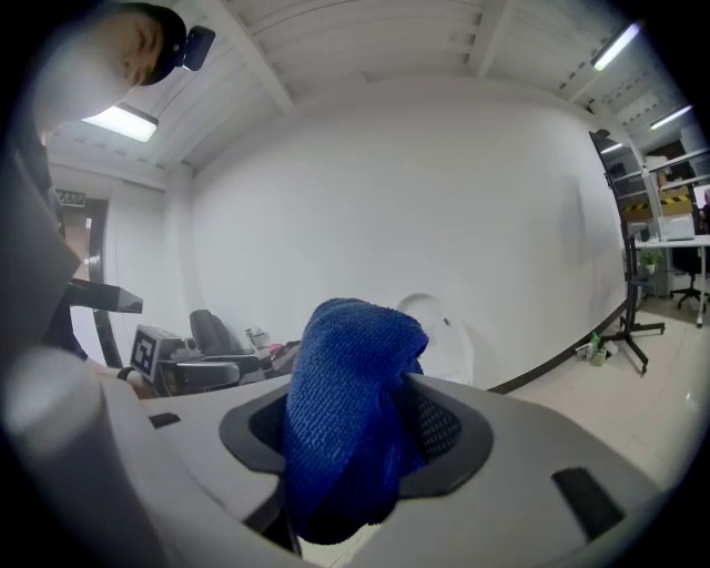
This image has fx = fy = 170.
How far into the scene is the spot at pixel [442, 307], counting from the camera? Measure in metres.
0.827 metres
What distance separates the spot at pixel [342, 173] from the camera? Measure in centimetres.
104.7 centimetres
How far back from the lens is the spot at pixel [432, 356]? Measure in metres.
0.825 metres
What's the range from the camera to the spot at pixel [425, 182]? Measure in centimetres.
100.9 centimetres
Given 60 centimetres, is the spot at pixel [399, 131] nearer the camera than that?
no
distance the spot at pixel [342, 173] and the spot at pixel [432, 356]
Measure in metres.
1.296 metres
